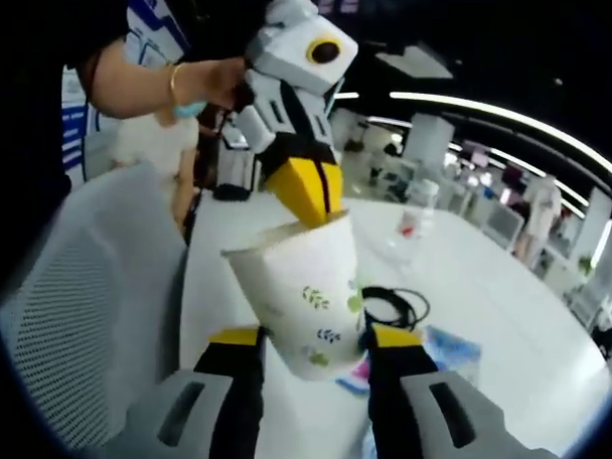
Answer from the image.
How far is the point at (431, 107) from me, looking through this camera?
A. 1.23 m
B. 4.11 m
C. 7.53 m
D. 2.25 m
Answer: B
How far is the point at (411, 282) from me, looking through this camera?
A. 1.00 m
B. 0.21 m
C. 0.36 m
D. 0.60 m
Answer: C
How far is the point at (286, 402) from me, looking through this camera?
A. 0.15 m
B. 0.28 m
Answer: A
How far is the point at (343, 108) from me, looking through this camera?
A. 8.59 m
B. 4.87 m
Answer: B
How far is the point at (137, 221) from me, looking through this camera?
A. 0.10 m
B. 0.18 m
C. 0.06 m
D. 0.34 m
Answer: B
How far is the point at (399, 188) from me, looking through this camera?
A. 3.39 m
B. 2.11 m
Answer: A
How far away does the point at (496, 213) sit from the point where this was shot?
A. 2.73 m
B. 1.59 m
Answer: B
